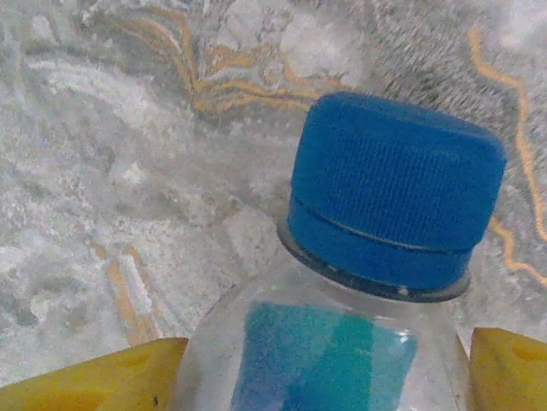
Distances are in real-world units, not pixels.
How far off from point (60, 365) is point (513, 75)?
0.162 metres

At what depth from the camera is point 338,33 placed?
119 millimetres

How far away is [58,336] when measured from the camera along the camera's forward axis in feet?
0.517

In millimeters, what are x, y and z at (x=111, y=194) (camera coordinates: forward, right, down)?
(143, -48, -3)

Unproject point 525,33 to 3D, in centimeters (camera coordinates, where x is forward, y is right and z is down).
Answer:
(10.8, 6.3, -4.3)

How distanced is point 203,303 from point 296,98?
0.067 m

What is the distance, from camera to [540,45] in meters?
0.108

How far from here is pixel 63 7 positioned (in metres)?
0.135

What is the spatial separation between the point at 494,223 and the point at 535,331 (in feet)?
0.107

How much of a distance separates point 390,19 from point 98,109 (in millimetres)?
86

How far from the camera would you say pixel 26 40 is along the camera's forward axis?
0.458 feet

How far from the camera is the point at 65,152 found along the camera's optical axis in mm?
144

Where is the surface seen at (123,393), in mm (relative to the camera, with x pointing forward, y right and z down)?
(71, -22, 27)

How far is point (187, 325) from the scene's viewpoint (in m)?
0.146

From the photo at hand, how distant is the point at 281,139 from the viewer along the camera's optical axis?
12.8cm

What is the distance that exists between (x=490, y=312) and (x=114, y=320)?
11.3 cm

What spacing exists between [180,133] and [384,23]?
0.208 feet

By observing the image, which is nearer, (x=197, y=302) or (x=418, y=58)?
(x=418, y=58)

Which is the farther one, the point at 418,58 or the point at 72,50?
the point at 72,50

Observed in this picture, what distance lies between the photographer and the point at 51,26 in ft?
0.450
